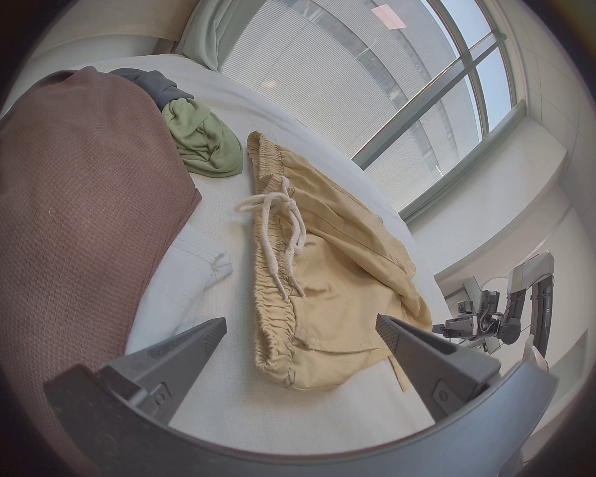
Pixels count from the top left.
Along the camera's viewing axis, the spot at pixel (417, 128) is 103.9 centimeters out.
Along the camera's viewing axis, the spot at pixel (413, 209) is 166.5 centimeters out.
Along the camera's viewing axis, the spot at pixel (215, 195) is 15.1 centimeters out.
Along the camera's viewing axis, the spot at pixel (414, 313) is 26.4 centimeters out.
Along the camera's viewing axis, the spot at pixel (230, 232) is 14.0 centimeters out.
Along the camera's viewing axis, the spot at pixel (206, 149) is 15.1 centimeters out.
